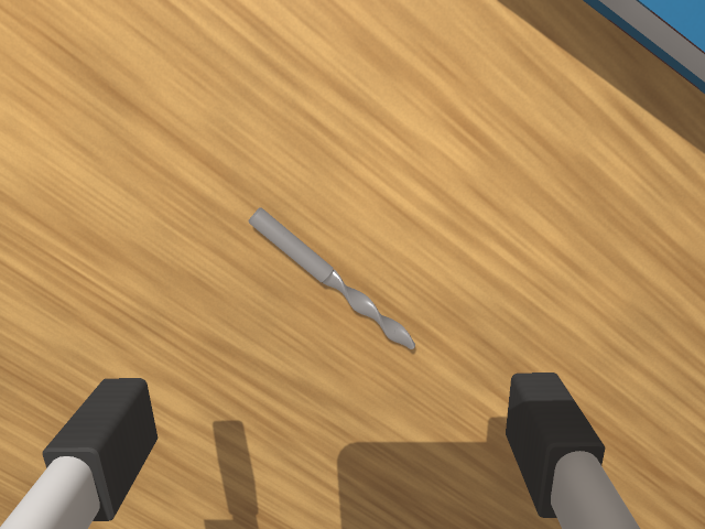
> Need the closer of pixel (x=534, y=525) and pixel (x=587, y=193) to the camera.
Pixel (x=587, y=193)
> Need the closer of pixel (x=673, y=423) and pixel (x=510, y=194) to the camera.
Pixel (x=510, y=194)
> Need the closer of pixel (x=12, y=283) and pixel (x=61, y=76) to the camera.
Pixel (x=61, y=76)
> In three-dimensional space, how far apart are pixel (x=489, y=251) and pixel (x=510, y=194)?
Around 1.9 centimetres
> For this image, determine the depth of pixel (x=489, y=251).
Around 16.2 centimetres
